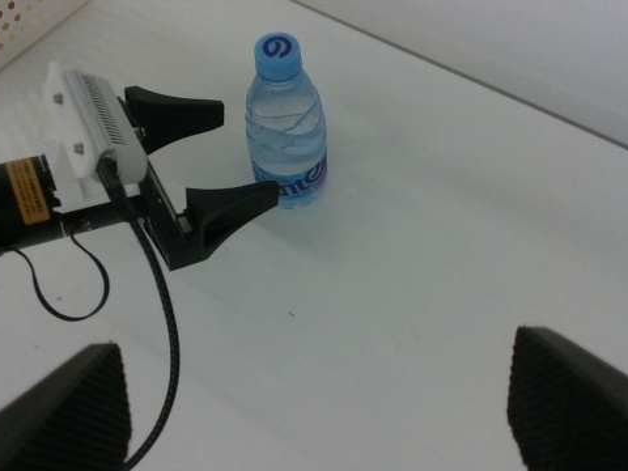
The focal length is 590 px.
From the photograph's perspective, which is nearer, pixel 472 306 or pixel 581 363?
pixel 581 363

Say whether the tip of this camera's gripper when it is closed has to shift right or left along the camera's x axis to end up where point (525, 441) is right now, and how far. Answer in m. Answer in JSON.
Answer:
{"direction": "right", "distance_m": 0.038}

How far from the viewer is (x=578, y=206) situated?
1.752 ft

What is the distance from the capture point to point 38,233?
0.35 m

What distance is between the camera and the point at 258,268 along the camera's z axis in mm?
494

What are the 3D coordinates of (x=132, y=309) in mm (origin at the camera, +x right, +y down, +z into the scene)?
(-148, 60, 477)

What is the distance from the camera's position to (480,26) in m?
0.61

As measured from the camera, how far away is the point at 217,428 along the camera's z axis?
432 millimetres

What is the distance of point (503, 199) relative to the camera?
535 millimetres

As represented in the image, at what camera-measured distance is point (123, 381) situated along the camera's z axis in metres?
0.12

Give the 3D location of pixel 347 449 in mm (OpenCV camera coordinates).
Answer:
(24, 154, 428)

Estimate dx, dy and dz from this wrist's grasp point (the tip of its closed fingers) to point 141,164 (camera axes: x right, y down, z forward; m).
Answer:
(-0.100, -0.073, 0.213)

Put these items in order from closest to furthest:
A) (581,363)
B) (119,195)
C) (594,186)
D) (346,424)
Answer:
(581,363), (119,195), (346,424), (594,186)

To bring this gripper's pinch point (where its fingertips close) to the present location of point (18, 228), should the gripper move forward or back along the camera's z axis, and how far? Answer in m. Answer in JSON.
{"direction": "forward", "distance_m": 0.224}

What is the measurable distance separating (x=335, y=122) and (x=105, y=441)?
49.1cm

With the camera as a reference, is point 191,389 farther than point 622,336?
No

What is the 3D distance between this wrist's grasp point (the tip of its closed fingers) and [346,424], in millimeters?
335

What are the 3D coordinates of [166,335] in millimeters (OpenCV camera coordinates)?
(-117, 80, 467)

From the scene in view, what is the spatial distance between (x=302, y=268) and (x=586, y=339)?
229mm

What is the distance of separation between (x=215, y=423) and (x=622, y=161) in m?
0.43

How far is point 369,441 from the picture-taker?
0.43 metres

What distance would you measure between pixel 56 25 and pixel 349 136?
1.144 ft

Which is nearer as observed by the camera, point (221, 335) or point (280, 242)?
point (221, 335)

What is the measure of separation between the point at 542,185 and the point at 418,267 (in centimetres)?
14.5

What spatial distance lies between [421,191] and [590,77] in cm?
21.9

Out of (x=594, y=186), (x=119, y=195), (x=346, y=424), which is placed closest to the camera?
(x=119, y=195)

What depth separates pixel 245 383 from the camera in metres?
0.45
